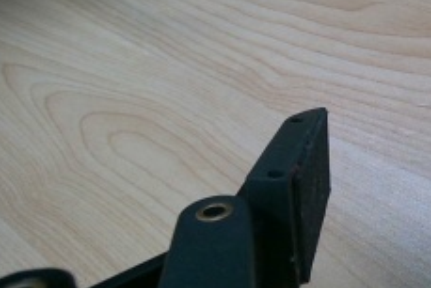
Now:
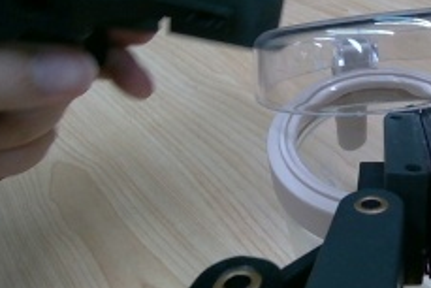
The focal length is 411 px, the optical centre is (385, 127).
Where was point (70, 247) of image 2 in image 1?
out of view
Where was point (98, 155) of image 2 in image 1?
out of view
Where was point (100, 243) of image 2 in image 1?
out of view
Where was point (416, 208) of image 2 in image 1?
on the gripper
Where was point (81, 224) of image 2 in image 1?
out of view
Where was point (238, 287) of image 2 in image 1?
on the gripper
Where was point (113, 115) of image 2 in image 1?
out of view
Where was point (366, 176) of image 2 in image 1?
on the gripper
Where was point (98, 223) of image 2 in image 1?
out of view
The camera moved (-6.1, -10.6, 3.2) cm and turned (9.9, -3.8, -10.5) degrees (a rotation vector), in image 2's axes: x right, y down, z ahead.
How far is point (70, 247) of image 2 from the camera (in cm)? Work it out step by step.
Match in image 1: out of view, so can't triangulate
Depth by eye ≈ 21.5 cm
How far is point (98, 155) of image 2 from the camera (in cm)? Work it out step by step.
Match in image 1: out of view, so can't triangulate
Depth by eye ≈ 26.8 cm
